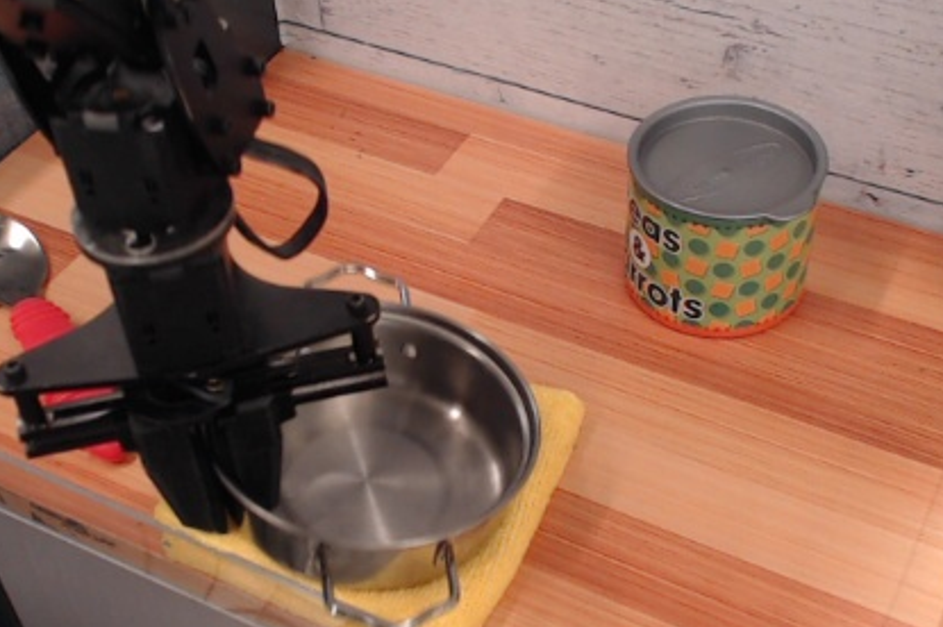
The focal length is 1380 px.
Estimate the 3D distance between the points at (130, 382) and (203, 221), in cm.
5.5
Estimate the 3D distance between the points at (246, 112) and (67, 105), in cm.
4.4
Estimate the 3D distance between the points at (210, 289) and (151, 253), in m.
0.025
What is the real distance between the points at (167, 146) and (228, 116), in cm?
1.9
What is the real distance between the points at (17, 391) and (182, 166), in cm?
8.6
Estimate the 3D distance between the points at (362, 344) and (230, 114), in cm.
8.6
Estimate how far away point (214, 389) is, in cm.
38.5
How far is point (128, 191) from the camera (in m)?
0.327
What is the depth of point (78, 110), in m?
0.315
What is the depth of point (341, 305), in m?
0.382
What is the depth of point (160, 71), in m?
0.326
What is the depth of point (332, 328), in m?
0.377
